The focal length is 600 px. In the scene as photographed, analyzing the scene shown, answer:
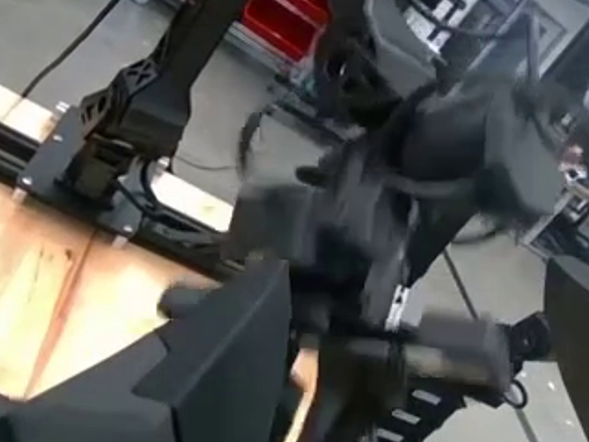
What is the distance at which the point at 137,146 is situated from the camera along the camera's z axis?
631mm

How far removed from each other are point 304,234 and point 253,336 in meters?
0.174

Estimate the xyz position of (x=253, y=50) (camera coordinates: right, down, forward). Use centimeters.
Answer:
(-29.3, -124.5, 434.8)

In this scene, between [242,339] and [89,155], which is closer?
[242,339]

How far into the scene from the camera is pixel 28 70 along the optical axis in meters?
2.667

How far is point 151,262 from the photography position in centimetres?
67.6

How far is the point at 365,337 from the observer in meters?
0.277

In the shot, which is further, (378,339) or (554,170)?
(554,170)

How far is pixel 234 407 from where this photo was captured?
0.257 ft

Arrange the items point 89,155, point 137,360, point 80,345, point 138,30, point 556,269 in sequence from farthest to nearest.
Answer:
point 138,30, point 89,155, point 80,345, point 556,269, point 137,360

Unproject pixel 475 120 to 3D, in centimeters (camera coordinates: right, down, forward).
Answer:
(9.0, -5.0, 28.5)

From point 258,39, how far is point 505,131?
4.249 m

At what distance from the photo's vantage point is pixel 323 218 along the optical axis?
258 mm

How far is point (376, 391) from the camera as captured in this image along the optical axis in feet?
0.911

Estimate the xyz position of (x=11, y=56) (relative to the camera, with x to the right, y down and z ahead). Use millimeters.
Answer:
(-1207, -715, 2679)

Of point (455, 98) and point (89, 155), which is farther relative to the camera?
point (89, 155)

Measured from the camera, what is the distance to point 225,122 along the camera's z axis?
3.459m

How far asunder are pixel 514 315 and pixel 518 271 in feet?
2.881

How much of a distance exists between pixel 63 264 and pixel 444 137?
1.415ft

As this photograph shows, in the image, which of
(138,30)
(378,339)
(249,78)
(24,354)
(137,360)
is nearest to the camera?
(137,360)

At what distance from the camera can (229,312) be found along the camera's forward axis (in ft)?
0.276

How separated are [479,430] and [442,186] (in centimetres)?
245.1

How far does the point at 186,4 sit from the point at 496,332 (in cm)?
45.6
